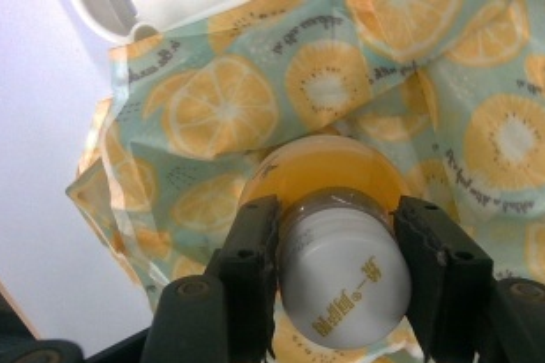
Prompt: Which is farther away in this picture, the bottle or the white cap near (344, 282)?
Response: The bottle.

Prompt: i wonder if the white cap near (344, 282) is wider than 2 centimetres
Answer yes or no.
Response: Yes.

